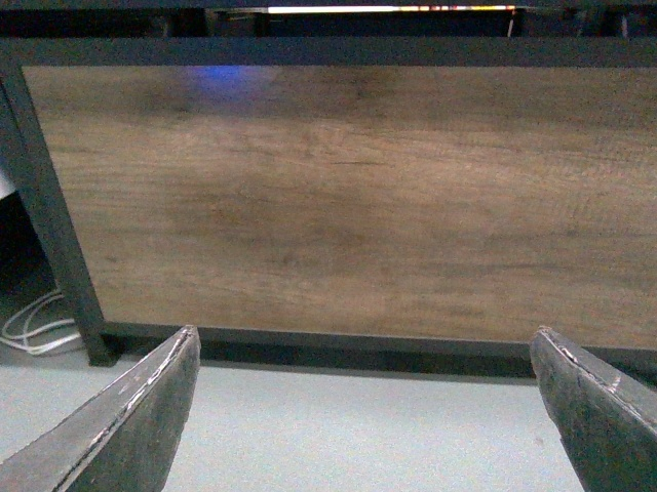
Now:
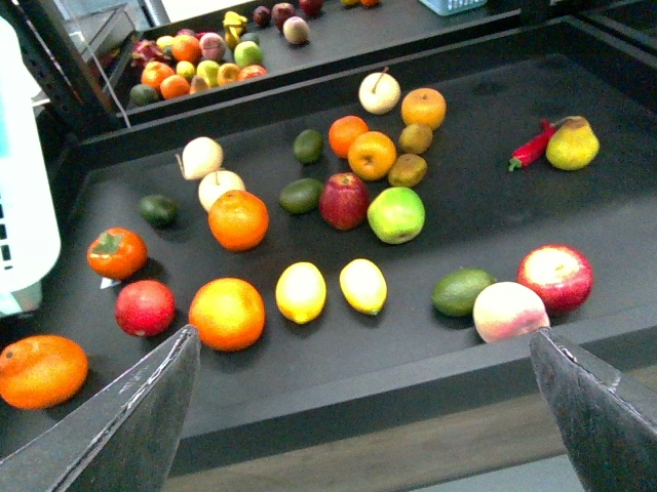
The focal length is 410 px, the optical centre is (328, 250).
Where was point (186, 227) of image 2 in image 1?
hidden
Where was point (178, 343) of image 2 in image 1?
on the gripper
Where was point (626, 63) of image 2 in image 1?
out of view
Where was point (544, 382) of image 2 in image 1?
on the gripper
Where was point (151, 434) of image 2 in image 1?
on the gripper
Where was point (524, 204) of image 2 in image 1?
hidden
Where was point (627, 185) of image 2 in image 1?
out of view
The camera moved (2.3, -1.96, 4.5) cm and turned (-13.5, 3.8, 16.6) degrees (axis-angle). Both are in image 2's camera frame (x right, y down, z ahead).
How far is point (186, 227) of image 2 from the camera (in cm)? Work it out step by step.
Same point in image 1: hidden, so can't triangulate
Depth by eye ≈ 76.6 cm
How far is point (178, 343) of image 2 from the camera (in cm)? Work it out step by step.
Same point in image 1: it moves with the camera, so can't triangulate
Depth by eye ≈ 9.1 cm
